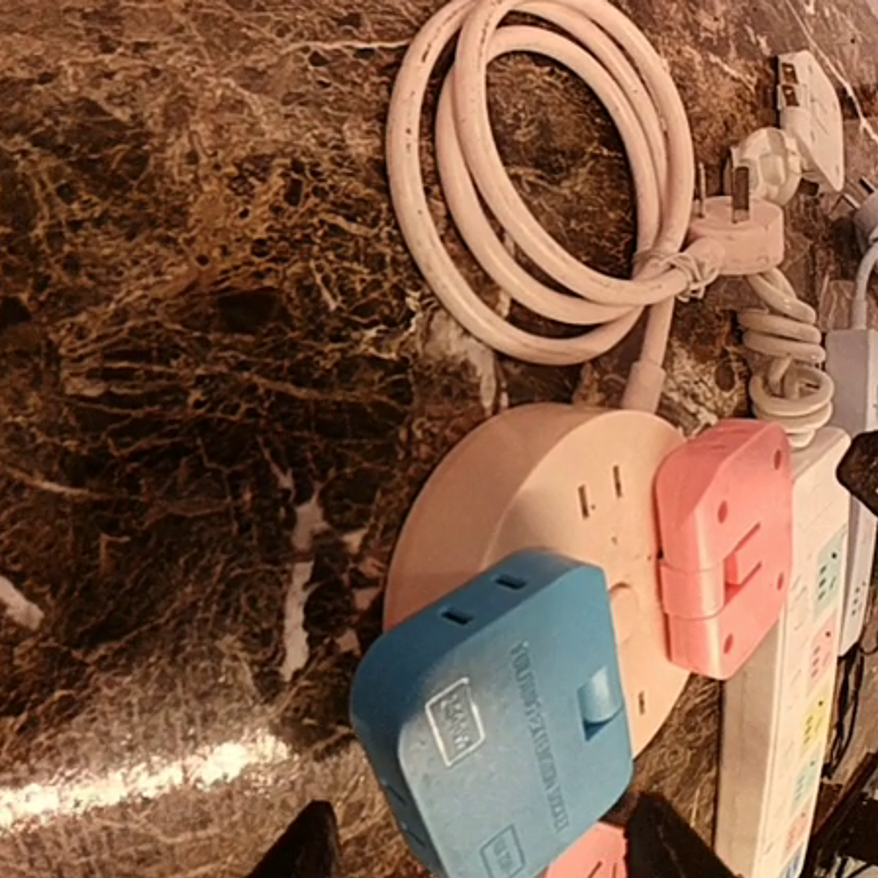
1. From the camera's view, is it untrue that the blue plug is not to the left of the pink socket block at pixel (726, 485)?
Yes
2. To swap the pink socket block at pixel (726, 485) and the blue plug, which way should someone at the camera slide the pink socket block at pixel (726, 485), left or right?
Left
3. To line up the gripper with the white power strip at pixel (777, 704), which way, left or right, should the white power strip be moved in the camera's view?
Left
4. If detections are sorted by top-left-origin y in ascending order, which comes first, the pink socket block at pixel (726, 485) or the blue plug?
The pink socket block
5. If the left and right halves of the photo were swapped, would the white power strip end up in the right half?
No
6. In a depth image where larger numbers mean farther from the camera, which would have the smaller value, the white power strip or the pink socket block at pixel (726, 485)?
The pink socket block
